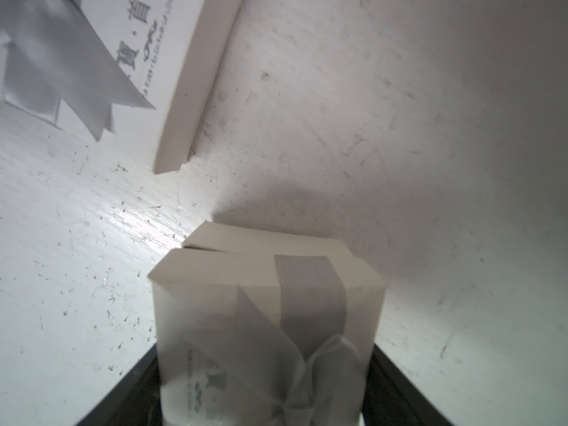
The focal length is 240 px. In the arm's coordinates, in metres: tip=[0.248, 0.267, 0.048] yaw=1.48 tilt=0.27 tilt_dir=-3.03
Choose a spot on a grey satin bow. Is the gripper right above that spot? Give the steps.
Grey satin bow: at (59, 59)
Where the gripper would land: (266, 346)
Gap right in the picture ~ -0.065 m
Gap up in the picture ~ 0.096 m
Picture right, in the arm's axes = (cos(yaw), sin(yaw)) = (cos(1.48), sin(1.48)) = (0.091, 0.996)
Picture up, in the arm's axes = (-sin(yaw), cos(yaw)) = (-0.996, 0.091)
Move = gap right * picture right + gap up * picture up = -0.065 * (0.091, 0.996) + 0.096 * (-0.996, 0.091) = (-0.102, -0.056) m
Goal = tip + move = (0.248, 0.267) + (-0.102, -0.056) = (0.146, 0.211) m
Length of the move = sqrt((-0.102)**2 + (-0.056)**2) = 0.116 m
Lined up (within 0.02 m)? 0.116 >= 0.02, so no
